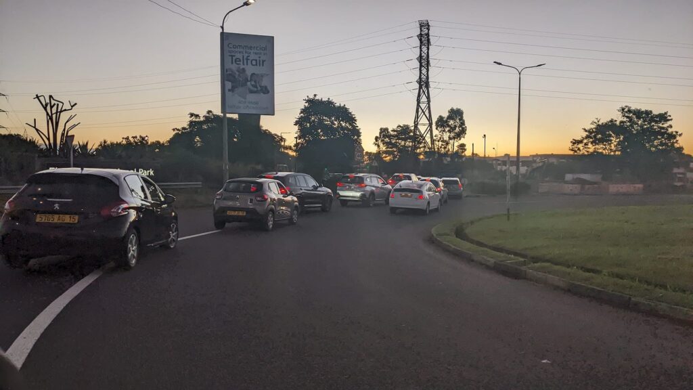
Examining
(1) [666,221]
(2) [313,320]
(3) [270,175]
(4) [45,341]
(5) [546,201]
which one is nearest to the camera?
(4) [45,341]

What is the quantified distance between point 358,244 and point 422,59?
4361cm

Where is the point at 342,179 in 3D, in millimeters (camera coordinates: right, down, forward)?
(-244, -881, 30188)

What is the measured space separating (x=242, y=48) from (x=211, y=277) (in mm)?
23804

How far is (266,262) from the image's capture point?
33.6ft

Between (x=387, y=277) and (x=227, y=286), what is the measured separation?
8.59 feet

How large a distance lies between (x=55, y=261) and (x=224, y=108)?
21.0 meters

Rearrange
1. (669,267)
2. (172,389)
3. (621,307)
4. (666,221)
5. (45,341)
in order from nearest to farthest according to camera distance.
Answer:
1. (172,389)
2. (45,341)
3. (621,307)
4. (669,267)
5. (666,221)

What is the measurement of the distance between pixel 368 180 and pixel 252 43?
9.95 m

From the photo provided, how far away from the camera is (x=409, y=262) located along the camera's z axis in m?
10.7

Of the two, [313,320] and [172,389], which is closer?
[172,389]

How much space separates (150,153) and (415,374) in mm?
42467

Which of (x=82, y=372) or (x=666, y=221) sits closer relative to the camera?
(x=82, y=372)

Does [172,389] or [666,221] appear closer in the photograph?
[172,389]

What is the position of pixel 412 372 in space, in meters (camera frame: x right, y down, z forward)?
(0.53, 1.44, 4.42)

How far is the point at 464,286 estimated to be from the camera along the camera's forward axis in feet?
27.2

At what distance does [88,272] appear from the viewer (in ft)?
28.3

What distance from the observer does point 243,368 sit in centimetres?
444

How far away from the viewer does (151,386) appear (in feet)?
13.2

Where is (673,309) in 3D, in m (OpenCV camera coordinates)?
(3.99, 1.39, 6.66)

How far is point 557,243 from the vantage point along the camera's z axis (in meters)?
12.4

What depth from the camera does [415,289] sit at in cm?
793

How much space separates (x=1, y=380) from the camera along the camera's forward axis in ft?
6.15
